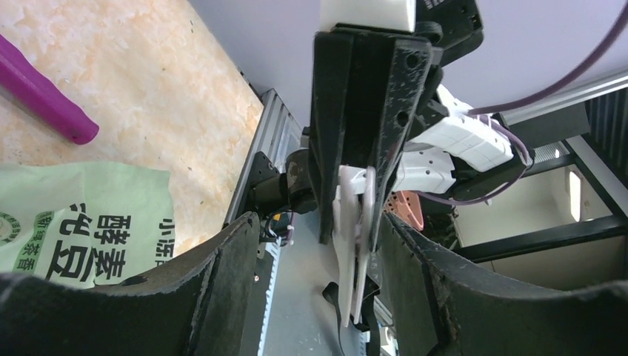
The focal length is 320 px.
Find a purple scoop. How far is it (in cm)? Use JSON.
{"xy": [27, 84], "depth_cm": 25.8}
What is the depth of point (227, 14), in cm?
63.6
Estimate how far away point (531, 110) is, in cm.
72.0
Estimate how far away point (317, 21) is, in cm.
64.0
